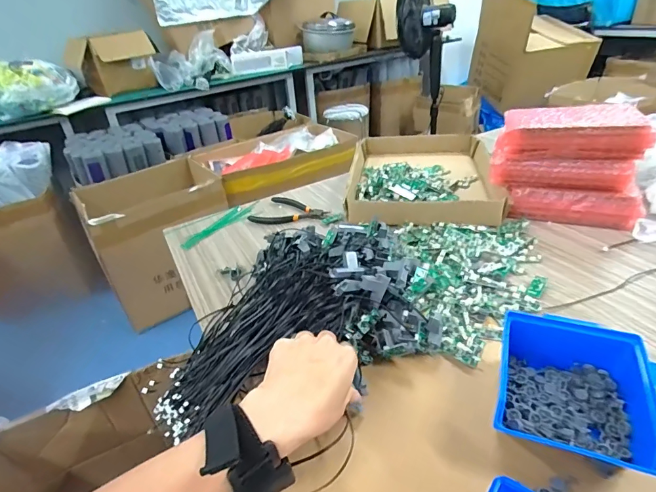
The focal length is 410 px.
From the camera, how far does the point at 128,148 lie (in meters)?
1.71

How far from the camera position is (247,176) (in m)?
1.64

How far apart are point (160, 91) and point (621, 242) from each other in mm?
2215

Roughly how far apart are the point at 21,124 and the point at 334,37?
1.84 metres

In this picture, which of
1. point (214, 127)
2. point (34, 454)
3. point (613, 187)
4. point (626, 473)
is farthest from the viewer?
point (214, 127)

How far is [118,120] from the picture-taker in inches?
83.15

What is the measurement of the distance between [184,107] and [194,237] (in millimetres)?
1827

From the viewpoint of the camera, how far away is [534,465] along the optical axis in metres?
0.36

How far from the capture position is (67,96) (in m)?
1.94

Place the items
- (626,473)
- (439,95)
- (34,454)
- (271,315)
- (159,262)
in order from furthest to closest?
(439,95)
(159,262)
(34,454)
(271,315)
(626,473)

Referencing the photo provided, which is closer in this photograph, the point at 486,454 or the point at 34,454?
the point at 486,454

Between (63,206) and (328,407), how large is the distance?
1.94 m

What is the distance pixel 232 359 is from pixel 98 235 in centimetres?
114.9

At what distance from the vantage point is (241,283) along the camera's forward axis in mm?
609

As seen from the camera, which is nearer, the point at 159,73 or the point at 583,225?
the point at 583,225

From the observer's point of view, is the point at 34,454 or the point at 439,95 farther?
the point at 439,95

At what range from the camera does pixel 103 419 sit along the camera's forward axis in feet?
2.59

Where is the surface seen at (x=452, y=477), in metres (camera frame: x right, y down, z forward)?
(0.106, 0.198, 0.356)

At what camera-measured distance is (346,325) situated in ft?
1.54

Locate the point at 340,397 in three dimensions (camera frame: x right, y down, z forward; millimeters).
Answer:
(10, 121, 325)

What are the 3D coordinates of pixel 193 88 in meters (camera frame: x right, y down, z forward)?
(-0.754, -0.875, 2.248)

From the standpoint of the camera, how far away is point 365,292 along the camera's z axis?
483 mm

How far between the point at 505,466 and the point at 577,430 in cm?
7.3
